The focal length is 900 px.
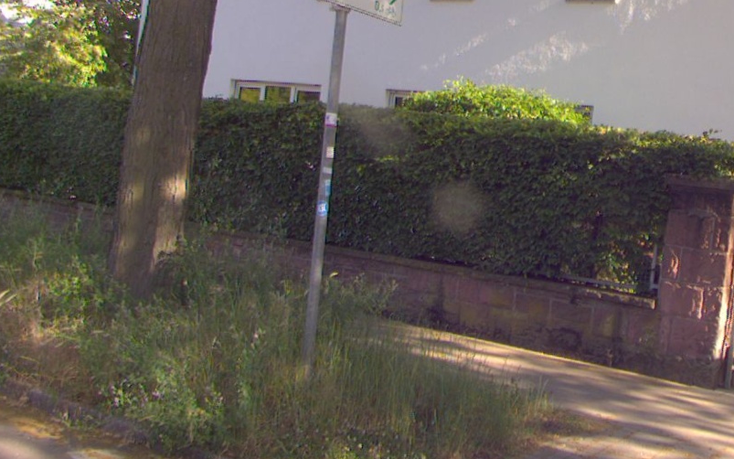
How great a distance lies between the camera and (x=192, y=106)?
6956mm

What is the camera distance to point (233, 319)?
20.1 ft

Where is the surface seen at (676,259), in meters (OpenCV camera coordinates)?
(2.74, 0.26, 7.68)

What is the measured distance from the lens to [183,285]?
7.10 m

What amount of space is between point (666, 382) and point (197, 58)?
4.59m

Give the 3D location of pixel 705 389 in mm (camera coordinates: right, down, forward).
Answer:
(2889, 1332, 7384)

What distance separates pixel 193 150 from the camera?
7014 millimetres

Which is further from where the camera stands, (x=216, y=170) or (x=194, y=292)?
(x=216, y=170)

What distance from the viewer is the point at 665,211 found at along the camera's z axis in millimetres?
7773

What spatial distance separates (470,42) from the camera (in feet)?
50.4

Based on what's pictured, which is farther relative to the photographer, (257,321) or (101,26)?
(101,26)

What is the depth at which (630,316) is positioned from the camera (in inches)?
313

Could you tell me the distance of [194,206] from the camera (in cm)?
721

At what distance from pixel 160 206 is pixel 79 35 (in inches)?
581

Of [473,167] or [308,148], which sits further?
[308,148]

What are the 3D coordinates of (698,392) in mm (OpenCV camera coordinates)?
(2793, 1346, 7280)

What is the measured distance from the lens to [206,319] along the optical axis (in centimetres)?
646

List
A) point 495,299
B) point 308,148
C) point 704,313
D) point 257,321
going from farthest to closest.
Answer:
1. point 308,148
2. point 495,299
3. point 704,313
4. point 257,321

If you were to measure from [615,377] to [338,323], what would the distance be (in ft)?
8.45

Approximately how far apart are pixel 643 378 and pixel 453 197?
2.70 meters

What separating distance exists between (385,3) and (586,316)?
367 centimetres

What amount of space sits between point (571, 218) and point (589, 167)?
0.54 m

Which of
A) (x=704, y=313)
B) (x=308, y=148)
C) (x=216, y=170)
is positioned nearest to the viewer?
(x=704, y=313)
